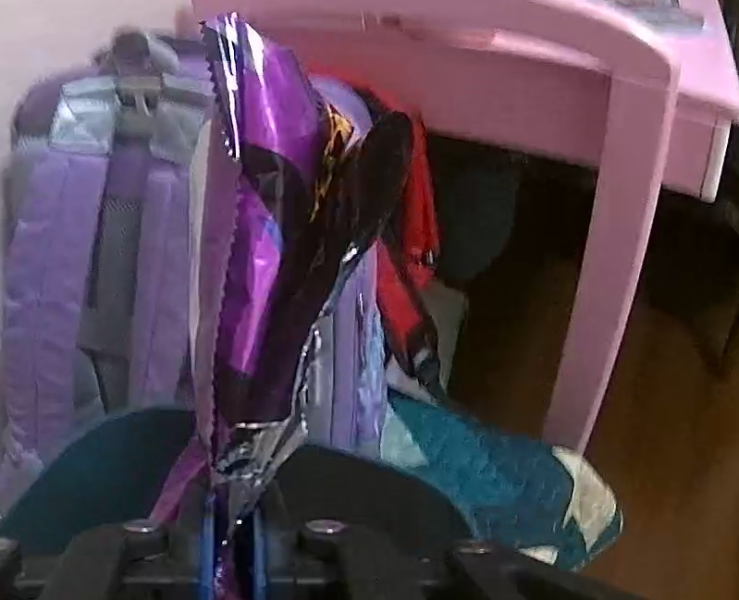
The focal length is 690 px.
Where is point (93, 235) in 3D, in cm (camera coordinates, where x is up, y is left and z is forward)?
(4.7, 19.2, 45.3)

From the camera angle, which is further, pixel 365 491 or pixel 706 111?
pixel 706 111

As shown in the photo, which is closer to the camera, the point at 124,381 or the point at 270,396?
the point at 270,396

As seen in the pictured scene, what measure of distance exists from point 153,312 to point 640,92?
0.424 m

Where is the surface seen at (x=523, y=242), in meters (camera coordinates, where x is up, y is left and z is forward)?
(0.138, -0.374, 1.623)

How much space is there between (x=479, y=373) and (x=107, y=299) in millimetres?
901

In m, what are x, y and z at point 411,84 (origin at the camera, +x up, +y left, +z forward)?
(0.206, -0.045, 0.640)

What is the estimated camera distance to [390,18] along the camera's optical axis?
0.613 m

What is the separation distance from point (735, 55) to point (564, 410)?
1.115 meters

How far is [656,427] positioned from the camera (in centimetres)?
118.0

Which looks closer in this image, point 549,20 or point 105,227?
point 105,227

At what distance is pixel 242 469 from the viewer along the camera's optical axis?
0.350 ft

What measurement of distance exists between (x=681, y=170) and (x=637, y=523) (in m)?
0.674

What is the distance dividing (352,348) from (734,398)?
41.99 inches

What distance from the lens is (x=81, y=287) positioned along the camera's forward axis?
18.21 inches

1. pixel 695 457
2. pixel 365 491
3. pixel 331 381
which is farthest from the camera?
pixel 695 457

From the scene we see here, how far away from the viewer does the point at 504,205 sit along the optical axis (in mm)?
1086

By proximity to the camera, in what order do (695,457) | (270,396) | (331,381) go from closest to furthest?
(270,396) → (331,381) → (695,457)

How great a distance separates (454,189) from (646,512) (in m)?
0.606

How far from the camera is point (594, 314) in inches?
26.18

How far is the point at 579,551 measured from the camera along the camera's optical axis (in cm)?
75.2

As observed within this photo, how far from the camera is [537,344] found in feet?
4.413

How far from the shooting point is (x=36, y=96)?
457 mm
